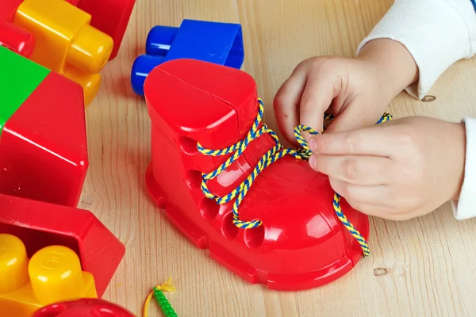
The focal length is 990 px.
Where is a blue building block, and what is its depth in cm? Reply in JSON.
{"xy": [189, 47], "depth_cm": 66.9}
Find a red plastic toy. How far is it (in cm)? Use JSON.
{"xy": [271, 196], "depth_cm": 57.2}
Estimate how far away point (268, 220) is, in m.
0.564
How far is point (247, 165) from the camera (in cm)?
58.4
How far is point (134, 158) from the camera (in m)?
0.649
